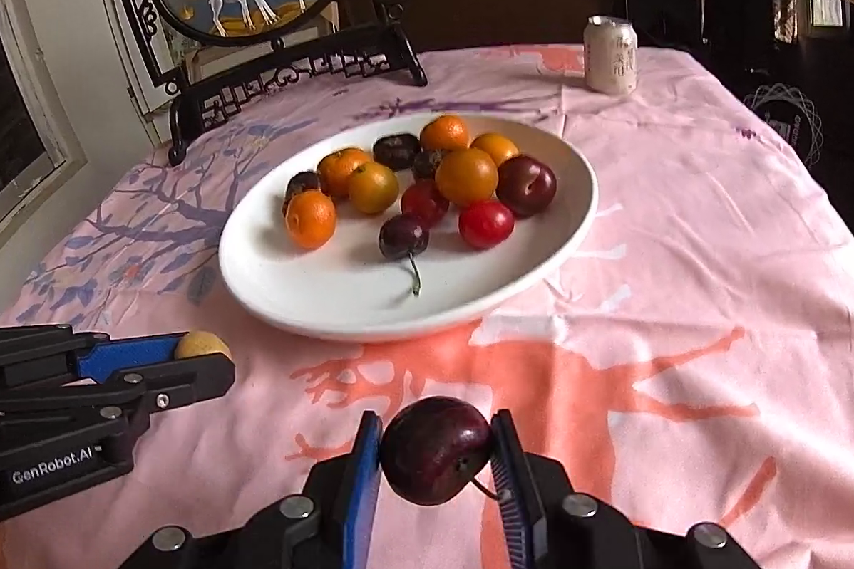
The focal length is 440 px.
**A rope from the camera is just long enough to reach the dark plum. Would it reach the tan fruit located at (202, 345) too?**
Yes

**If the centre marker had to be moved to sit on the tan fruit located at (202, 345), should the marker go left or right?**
Left

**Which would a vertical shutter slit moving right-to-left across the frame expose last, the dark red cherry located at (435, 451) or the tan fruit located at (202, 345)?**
The tan fruit

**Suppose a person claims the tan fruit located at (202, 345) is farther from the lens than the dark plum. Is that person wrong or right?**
Wrong

